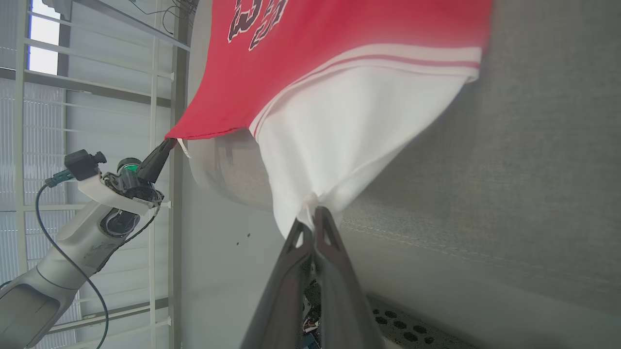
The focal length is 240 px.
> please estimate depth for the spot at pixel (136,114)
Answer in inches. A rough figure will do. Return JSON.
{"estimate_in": 62}
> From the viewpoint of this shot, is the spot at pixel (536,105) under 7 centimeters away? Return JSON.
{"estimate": false}
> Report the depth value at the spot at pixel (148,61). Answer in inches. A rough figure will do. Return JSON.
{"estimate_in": 60}
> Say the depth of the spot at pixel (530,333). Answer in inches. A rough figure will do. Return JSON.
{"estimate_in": 5}
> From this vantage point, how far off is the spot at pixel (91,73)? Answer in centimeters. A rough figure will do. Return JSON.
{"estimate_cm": 140}
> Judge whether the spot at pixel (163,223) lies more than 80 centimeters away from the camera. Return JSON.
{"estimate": true}
